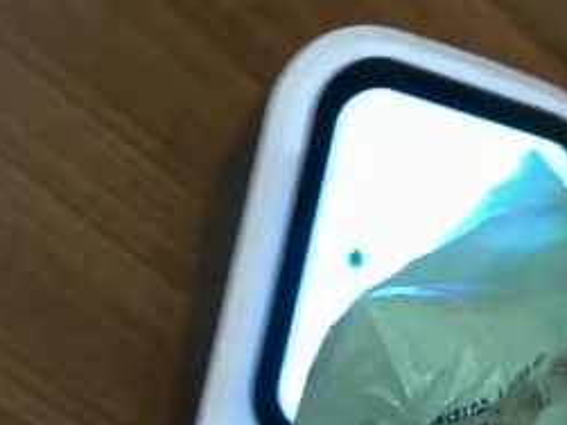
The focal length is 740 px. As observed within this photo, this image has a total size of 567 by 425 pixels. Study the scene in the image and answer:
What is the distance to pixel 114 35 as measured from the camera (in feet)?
0.74

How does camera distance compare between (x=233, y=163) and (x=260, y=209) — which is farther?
(x=233, y=163)

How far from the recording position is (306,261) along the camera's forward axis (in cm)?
14.9

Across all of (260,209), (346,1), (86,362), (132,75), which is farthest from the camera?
(346,1)

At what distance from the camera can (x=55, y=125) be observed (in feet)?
0.70

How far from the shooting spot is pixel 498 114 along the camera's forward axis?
15.8cm

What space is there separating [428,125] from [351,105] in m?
0.02

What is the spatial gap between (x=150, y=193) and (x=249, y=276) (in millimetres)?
81

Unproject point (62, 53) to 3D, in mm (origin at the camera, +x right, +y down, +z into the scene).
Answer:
(-64, -46, 220)

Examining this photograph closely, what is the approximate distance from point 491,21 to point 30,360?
7.95 inches

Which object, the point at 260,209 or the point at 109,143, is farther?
the point at 109,143

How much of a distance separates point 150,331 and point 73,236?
0.112ft

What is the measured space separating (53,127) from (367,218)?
0.350 ft

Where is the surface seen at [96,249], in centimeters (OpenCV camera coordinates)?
(-5.2, 1.1, 21.1)

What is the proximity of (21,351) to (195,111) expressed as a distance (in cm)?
8.5

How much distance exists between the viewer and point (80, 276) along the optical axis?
0.681 feet

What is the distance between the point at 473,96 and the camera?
6.16 inches

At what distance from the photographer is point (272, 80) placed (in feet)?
0.79

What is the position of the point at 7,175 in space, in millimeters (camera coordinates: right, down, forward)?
(-75, -10, 208)

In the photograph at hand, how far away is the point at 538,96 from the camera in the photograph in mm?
162

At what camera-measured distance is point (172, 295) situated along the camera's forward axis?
21.5cm

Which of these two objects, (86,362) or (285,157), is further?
(86,362)

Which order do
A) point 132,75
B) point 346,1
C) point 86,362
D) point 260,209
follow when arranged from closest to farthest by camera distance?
point 260,209 < point 86,362 < point 132,75 < point 346,1
